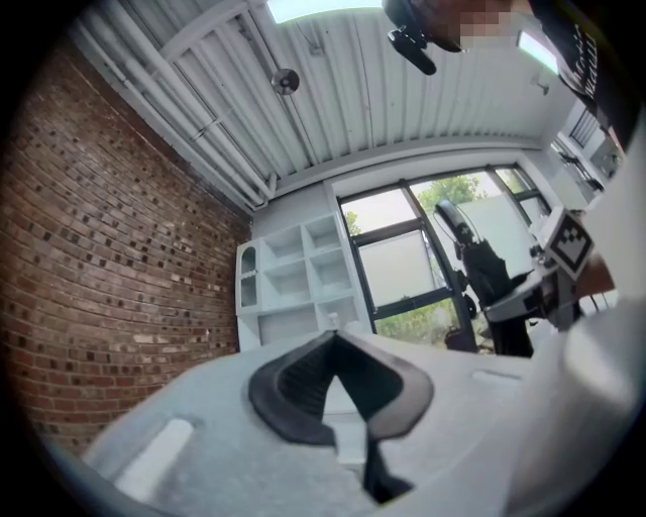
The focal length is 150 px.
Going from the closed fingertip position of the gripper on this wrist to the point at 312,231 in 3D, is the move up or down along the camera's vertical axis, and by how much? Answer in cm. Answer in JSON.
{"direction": "up", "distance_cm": 26.2}

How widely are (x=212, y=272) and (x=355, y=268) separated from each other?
1.300 meters

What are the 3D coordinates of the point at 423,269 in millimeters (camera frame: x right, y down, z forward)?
(993, 136, 1438)

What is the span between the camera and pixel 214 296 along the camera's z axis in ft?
3.342

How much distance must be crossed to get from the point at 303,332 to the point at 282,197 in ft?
5.115

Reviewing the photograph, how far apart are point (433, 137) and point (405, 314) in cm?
217.1

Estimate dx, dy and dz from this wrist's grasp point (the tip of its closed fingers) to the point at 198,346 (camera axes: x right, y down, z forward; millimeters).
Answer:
(-879, 556, 634)

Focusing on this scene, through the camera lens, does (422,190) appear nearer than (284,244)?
No

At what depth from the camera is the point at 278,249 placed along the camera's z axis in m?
1.418

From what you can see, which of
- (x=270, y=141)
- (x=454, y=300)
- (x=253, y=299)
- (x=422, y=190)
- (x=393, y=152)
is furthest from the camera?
(x=422, y=190)

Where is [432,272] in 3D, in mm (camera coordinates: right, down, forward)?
(1084, 167, 1400)

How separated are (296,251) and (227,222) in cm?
78.3

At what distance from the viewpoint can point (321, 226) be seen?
123.9 centimetres

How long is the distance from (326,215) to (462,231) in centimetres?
101.6

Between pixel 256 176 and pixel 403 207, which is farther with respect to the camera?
pixel 403 207

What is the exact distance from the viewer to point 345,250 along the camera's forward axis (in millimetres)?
1009

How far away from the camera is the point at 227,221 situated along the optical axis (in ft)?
4.459

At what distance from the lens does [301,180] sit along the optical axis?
1654mm

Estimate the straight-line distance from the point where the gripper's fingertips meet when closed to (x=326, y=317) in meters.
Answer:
1.006

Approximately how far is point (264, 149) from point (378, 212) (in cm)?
147.6

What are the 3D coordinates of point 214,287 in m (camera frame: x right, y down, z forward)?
(-0.915, 0.251, 1.045)

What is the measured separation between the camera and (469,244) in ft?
0.614

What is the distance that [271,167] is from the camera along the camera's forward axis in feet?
5.240

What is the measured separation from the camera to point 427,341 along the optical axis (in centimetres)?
116.7

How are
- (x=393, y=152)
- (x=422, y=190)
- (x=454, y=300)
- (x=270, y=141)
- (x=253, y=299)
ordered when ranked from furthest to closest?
(x=422, y=190), (x=393, y=152), (x=270, y=141), (x=454, y=300), (x=253, y=299)

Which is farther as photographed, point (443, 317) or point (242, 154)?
point (242, 154)

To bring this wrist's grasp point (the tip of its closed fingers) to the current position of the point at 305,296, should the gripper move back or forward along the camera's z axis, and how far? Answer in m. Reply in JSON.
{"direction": "forward", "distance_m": 1.109}
